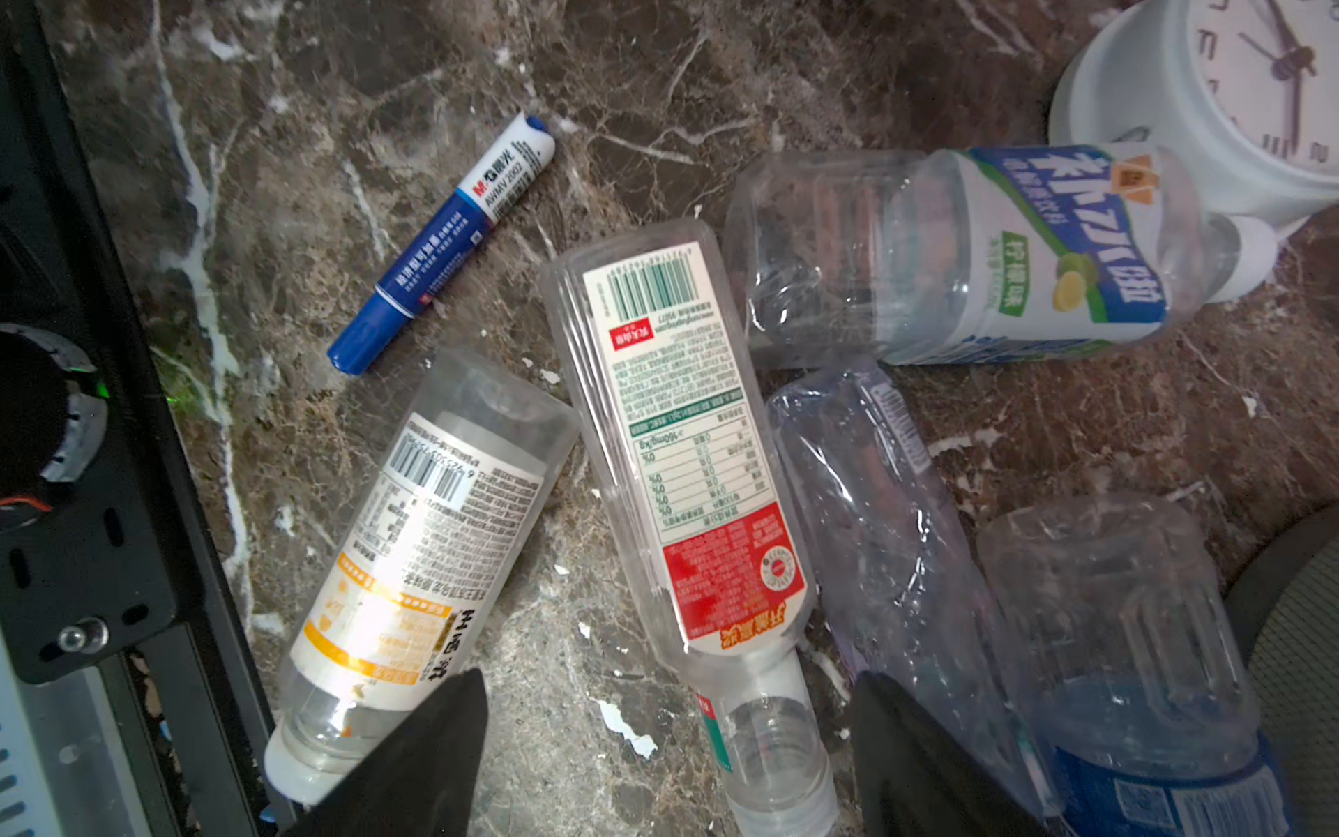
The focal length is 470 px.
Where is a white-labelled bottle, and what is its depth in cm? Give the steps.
Position in the image: (485, 437)
Edge pixels: (338, 554), (482, 625)
Size in pixels = √((482 − 338)² + (625 − 554)²) = 161 px
Real size ≈ 5.1 cm
Depth = focal length × real size / size in pixels = 470 × 5.1 / 161 = 14.9 cm
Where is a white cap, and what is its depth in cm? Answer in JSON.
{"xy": [304, 782], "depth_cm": 15.4}
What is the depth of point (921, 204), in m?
0.151
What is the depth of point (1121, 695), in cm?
14.7
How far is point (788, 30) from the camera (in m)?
0.221
